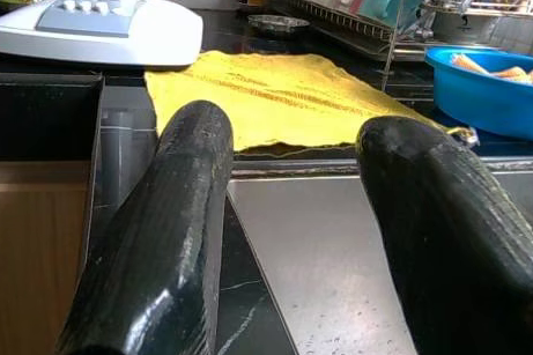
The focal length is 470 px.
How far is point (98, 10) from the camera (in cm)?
51.4
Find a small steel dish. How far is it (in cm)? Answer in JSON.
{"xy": [278, 26], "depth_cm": 76.6}
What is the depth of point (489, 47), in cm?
61.5
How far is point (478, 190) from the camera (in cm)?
6.5
